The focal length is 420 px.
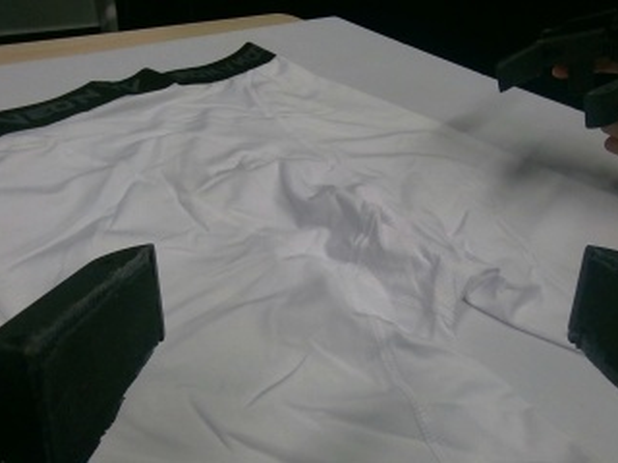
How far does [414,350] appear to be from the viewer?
0.186 m

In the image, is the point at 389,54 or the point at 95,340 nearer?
the point at 95,340

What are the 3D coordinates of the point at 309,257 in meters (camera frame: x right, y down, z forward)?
(0.001, 0.014, 0.227)

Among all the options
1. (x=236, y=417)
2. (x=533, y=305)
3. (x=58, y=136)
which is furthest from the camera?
(x=58, y=136)

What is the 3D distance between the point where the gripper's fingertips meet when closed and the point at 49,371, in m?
0.075

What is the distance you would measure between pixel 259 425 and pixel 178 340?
0.051 meters

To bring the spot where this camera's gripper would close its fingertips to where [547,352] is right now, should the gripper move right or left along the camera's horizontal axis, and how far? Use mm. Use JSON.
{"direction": "right", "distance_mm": 106}

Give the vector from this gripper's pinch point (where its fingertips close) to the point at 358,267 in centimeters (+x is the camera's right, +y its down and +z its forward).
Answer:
(1.2, 1.2, 11.3)

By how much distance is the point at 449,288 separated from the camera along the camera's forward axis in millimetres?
213

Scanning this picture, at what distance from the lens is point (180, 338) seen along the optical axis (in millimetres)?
181

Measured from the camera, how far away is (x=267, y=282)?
0.210m

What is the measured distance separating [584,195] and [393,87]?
0.216 metres

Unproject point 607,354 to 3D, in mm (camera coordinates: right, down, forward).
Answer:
(52, 21, 70)

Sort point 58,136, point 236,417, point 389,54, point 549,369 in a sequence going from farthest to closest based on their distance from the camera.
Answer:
point 389,54, point 58,136, point 549,369, point 236,417

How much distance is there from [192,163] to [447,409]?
0.208 metres

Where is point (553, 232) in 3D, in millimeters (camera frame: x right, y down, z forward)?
(173, 1, 287)

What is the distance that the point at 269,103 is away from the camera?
0.365 m

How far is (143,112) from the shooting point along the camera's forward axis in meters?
0.316

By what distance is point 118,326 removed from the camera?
76 millimetres

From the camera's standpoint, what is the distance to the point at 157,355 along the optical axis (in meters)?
0.173

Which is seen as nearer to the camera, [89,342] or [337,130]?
[89,342]

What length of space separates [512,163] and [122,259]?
0.354 m

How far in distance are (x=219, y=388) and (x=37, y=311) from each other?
11.2 centimetres

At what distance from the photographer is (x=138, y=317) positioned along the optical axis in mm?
81

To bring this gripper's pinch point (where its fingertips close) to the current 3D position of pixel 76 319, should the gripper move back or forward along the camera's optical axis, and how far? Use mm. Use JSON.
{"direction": "back", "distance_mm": 48}

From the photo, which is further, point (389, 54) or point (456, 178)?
point (389, 54)

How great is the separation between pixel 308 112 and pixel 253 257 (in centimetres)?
18.6
